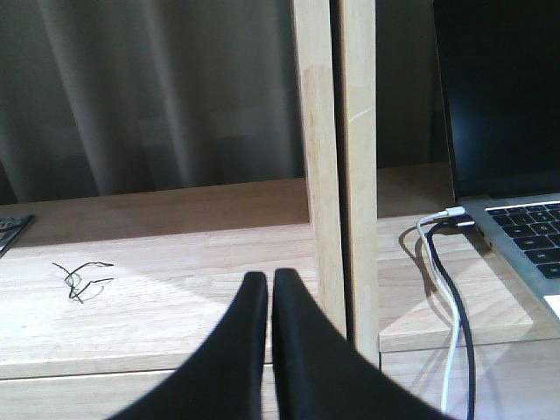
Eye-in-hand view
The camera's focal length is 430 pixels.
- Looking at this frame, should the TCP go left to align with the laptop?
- No
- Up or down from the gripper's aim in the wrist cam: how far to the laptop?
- 46 millimetres up
